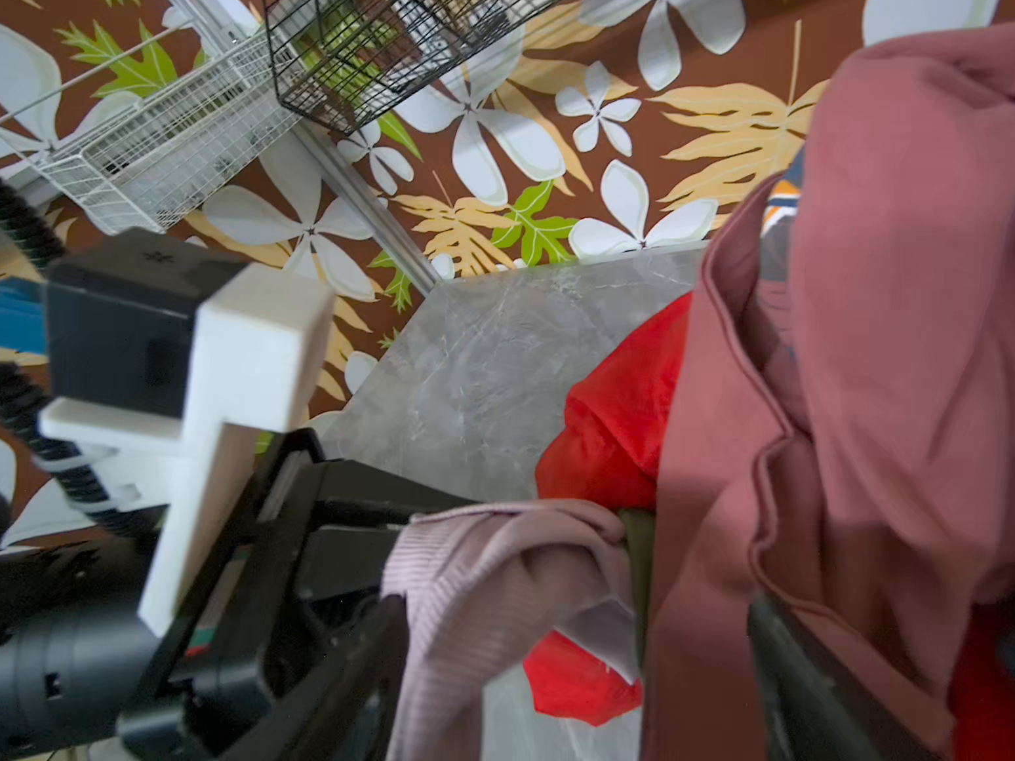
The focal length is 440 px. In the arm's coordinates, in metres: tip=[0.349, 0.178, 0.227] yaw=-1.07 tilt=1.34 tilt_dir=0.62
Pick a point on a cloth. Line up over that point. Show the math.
Cloth: pixel (870, 472)
Spot straight below the gripper: (662, 688)
Offset right in the image ~ 0.074 m
Offset up in the image ~ 0.038 m
Image right, in the arm's axes = (cos(yaw), sin(yaw)) = (cos(-1.07), sin(-1.07)) = (0.480, -0.877)
Image up, in the arm's axes = (-sin(yaw), cos(yaw)) = (0.877, 0.480)
Move = offset right * image right + offset up * image up = 0.074 * (0.480, -0.877) + 0.038 * (0.877, 0.480) = (0.069, -0.047) m
New position = tip + move = (0.349, 0.178) + (0.069, -0.047) = (0.418, 0.131) m
Length of the move = sqrt(0.069**2 + (-0.047)**2) = 0.083 m
Lined up before moving (within 0.02 m)? 0.083 >= 0.02, so no
